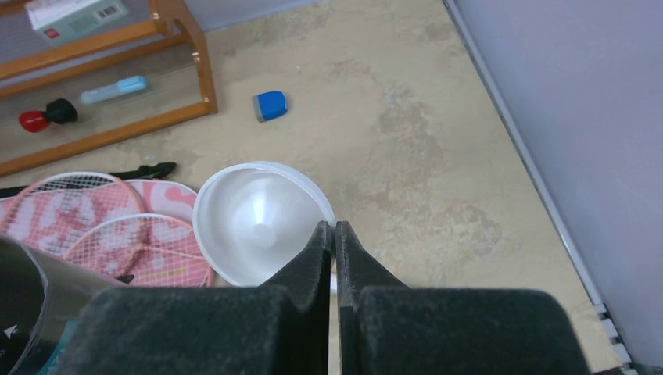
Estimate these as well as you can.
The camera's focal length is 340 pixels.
distance from camera to the shuttlecock at (61, 112) in centimetres?
56.2cm

From the camera, how far is the point at (482, 149) in centimetres?
51.3cm

What is the depth value of the point at (166, 200) in centimetres?
51.5cm

Estimate depth: the point at (513, 126). Answer in centimetres.
52.5cm

Now find how far the shuttlecock at (61, 112) is from the point at (636, 276). Answer in centimetres.
86.5cm

Say the depth of the point at (636, 276). Answer in centimetres.
39.7cm

